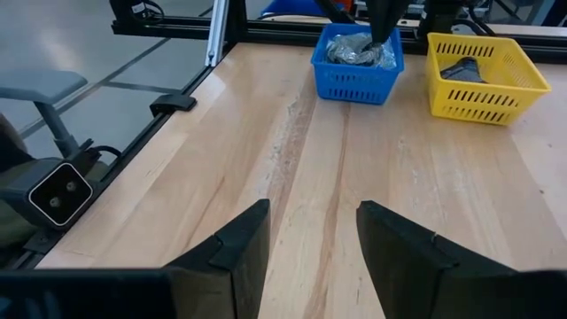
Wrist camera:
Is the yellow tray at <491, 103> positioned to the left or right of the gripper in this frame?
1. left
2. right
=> 2
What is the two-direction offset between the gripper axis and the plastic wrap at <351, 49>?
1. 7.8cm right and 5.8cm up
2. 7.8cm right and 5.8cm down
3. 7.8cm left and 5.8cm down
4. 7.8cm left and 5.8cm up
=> 1
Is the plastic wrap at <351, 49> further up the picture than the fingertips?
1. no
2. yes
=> 2
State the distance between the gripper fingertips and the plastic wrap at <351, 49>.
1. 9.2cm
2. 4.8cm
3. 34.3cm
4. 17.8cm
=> 3
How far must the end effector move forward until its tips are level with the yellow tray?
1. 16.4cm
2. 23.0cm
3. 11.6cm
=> 2
